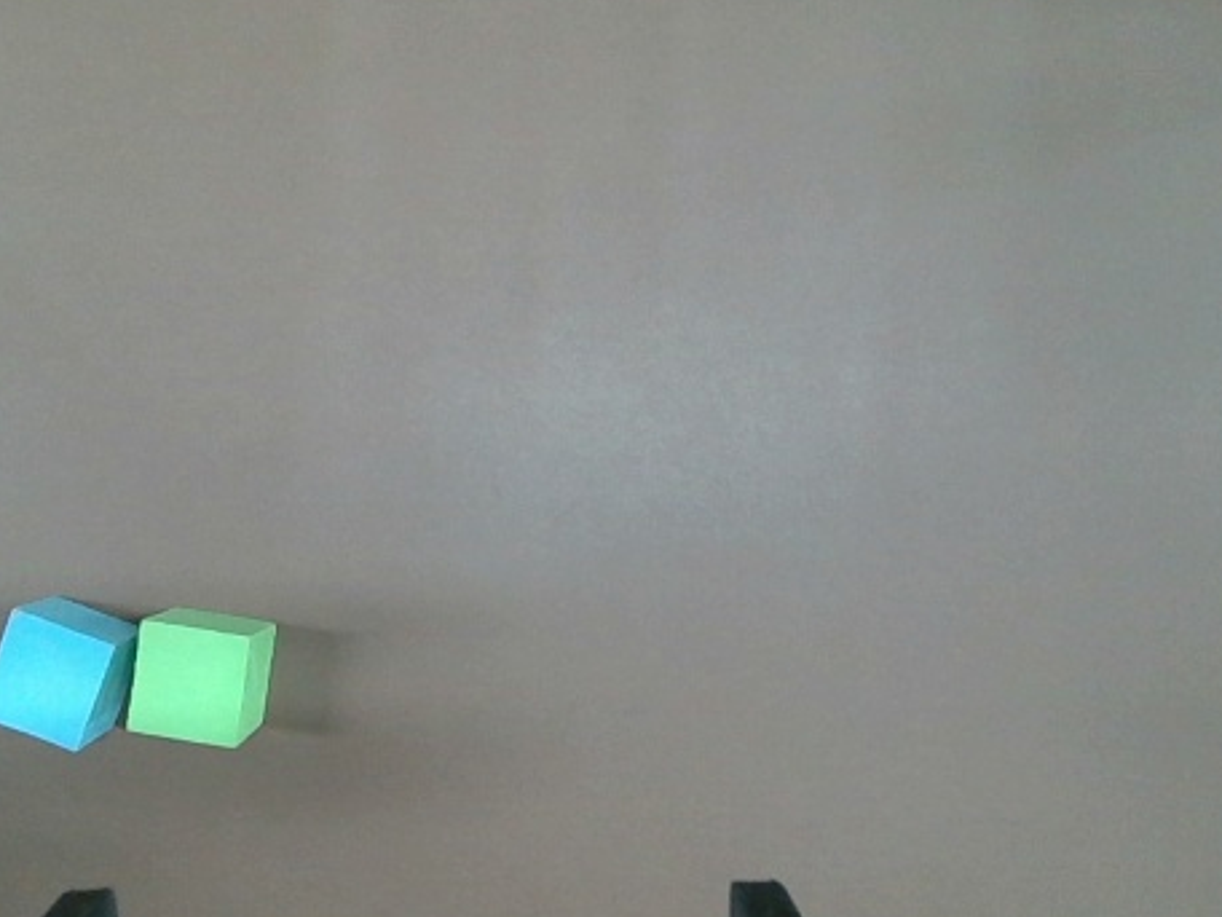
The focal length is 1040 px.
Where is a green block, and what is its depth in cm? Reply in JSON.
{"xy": [202, 663], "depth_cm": 54.4}
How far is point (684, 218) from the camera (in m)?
0.606
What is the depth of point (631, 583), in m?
0.611
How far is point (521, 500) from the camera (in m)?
0.608
